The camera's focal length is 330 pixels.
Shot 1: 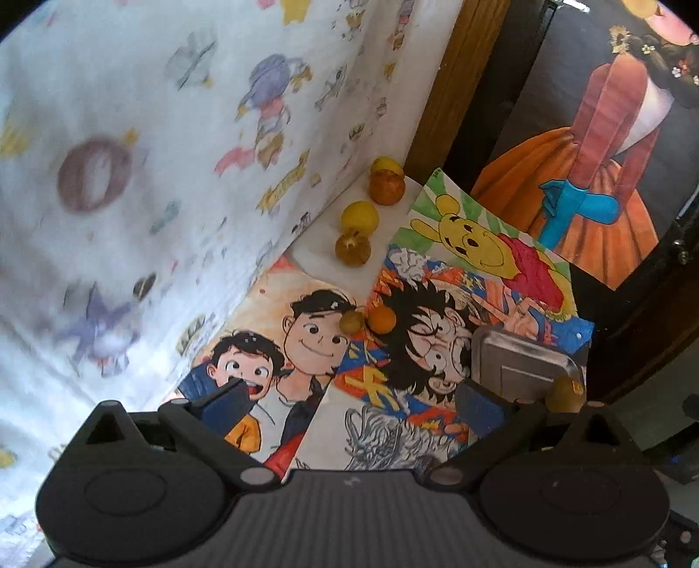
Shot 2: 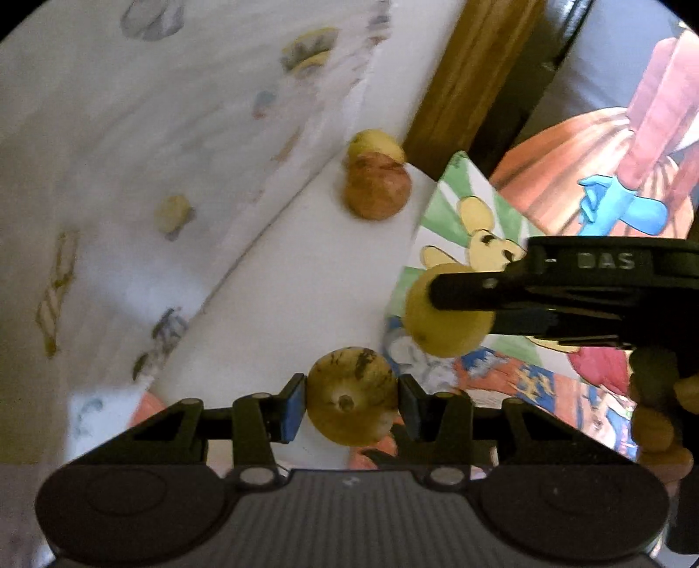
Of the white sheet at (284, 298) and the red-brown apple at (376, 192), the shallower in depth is the white sheet.
